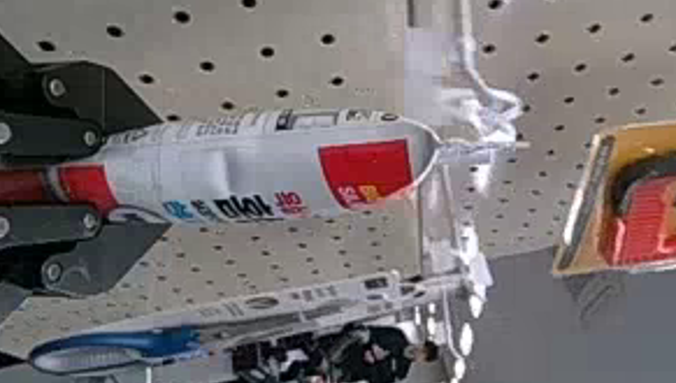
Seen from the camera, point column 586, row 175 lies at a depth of 255 mm.
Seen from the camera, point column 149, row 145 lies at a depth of 123 mm.
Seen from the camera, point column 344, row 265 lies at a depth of 457 mm.
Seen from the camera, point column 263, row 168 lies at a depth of 115 mm.
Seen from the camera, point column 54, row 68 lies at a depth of 118 mm.
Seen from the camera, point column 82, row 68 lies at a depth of 124 mm.
